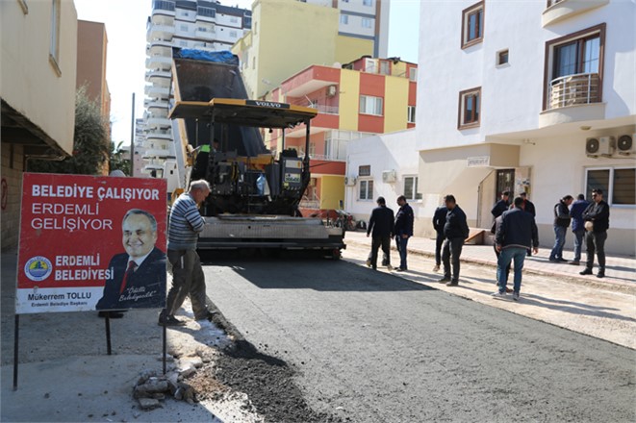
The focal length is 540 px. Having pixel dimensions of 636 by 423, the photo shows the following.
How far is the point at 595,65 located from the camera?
632 inches

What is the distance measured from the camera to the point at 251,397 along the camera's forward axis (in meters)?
4.39

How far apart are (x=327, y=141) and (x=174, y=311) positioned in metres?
30.6

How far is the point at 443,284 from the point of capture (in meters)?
10.6

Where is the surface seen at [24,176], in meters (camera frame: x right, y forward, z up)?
(-2.29, 4.23, 0.27)

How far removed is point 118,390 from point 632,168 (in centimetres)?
1649

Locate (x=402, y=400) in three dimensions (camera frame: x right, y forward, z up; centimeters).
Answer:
(69, 444, -155)

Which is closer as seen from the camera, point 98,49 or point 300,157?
point 300,157

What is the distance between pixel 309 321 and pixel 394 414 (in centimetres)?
286

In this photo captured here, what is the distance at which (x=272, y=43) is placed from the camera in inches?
1841

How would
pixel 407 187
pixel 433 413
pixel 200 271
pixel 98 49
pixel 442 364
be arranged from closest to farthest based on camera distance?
pixel 433 413 < pixel 442 364 < pixel 200 271 < pixel 407 187 < pixel 98 49

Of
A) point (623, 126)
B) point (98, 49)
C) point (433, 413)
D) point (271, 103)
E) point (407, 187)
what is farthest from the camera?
point (98, 49)

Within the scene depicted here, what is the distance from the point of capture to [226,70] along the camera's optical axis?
16.0m

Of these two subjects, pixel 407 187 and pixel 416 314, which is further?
pixel 407 187

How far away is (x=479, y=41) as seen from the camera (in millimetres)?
20812

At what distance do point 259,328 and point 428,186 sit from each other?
17.8 meters

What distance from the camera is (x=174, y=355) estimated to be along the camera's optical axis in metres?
5.32

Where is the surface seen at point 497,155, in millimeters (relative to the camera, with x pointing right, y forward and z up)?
(6608, 19938, 2067)

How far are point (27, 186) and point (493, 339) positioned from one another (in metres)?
5.11

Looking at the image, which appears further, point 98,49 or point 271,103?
point 98,49

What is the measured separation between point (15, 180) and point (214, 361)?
10.8 meters

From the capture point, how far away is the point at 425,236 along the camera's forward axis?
24328mm

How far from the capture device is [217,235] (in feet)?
37.7
